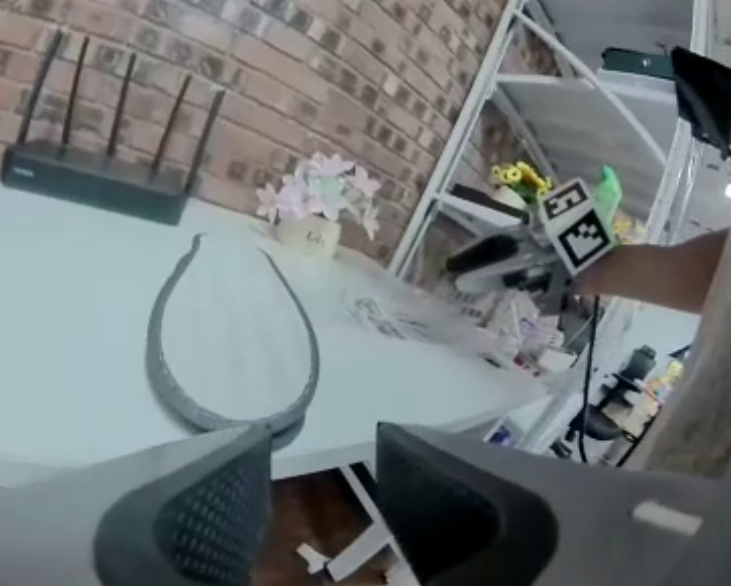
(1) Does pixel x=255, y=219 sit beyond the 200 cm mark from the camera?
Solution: no
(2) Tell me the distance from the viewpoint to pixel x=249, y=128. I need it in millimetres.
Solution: 564 mm
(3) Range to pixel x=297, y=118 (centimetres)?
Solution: 61.3 cm
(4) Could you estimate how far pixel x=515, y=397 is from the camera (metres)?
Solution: 0.397 m
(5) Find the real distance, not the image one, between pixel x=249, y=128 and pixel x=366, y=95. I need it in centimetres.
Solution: 31.2 cm
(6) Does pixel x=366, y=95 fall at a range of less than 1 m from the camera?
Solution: yes
